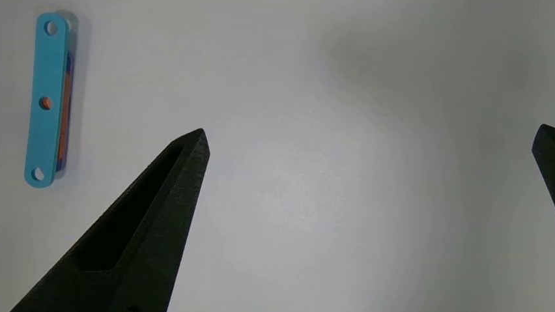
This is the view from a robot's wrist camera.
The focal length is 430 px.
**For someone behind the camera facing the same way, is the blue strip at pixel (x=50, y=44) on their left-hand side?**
Yes

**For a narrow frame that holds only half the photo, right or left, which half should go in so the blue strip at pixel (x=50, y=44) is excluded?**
Right

